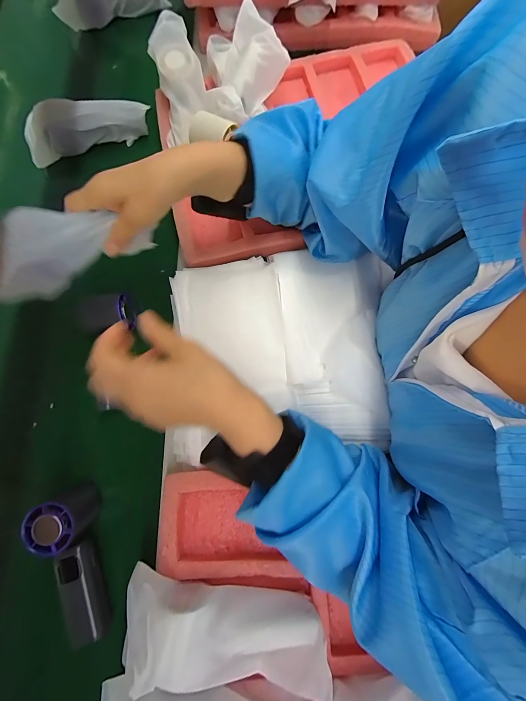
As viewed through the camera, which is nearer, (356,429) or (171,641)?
(171,641)

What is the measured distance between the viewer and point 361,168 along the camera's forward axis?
0.258 meters

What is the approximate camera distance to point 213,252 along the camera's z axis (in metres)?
0.405

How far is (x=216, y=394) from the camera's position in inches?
9.30

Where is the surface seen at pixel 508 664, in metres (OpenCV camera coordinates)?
(0.118, 0.151, 0.141)

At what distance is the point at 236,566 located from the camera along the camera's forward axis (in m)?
0.304

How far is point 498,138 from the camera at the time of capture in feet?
0.431

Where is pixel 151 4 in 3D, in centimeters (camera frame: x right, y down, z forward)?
(-21.0, -65.2, 55.3)

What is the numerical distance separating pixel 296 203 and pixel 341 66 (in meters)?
0.348

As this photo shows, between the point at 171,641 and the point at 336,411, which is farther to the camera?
the point at 336,411

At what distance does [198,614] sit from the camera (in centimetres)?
26.1

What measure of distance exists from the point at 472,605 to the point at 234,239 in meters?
0.420

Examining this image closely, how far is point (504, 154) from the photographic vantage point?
0.136 m

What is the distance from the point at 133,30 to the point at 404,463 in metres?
0.874

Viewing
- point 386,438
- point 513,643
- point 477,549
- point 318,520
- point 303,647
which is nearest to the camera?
point 513,643

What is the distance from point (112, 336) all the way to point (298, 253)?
25.8 cm

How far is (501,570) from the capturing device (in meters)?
0.155

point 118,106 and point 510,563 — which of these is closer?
point 510,563

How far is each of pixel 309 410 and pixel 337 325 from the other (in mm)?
110

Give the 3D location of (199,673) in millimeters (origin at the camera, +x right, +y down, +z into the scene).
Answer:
(-54, 274, 249)

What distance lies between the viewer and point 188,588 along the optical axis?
290 mm

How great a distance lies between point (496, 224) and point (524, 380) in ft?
0.314

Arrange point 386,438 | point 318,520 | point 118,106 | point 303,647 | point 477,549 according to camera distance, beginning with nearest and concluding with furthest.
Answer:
1. point 477,549
2. point 318,520
3. point 303,647
4. point 386,438
5. point 118,106
